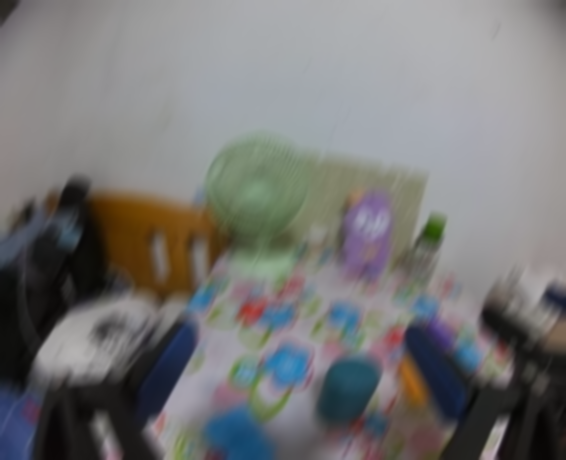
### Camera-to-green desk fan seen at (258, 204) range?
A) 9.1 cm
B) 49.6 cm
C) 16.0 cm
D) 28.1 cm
B)

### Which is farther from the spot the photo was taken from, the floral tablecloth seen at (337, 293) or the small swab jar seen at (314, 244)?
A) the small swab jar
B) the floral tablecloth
A)

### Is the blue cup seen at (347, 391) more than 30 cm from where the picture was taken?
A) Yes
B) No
B)

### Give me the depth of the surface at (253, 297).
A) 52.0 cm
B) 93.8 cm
A)

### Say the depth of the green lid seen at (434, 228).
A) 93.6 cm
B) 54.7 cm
B)

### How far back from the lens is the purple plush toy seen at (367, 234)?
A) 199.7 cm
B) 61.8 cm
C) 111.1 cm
B)

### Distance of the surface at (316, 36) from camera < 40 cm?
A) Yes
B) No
B)

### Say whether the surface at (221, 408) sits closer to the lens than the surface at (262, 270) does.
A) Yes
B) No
A)

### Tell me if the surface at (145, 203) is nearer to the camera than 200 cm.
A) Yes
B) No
A)

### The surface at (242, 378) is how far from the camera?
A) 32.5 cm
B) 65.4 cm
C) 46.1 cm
A)

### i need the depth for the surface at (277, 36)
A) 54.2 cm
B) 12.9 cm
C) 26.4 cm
A)

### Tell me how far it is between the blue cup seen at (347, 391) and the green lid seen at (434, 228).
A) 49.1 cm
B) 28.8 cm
A)

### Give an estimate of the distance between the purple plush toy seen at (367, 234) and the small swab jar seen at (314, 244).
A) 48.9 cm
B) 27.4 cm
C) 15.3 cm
C)

